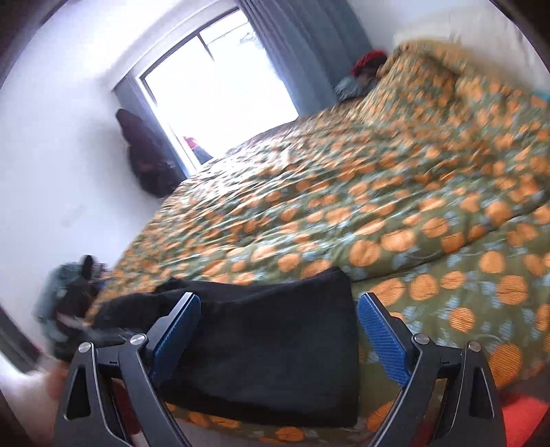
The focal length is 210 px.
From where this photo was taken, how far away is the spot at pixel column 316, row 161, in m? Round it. about 0.69 m
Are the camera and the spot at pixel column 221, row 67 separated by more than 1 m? yep
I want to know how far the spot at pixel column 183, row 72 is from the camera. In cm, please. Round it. about 219 cm
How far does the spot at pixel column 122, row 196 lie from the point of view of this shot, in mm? about 2036 mm
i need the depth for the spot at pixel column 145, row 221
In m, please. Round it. about 2.36 m
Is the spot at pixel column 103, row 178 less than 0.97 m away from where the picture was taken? nope
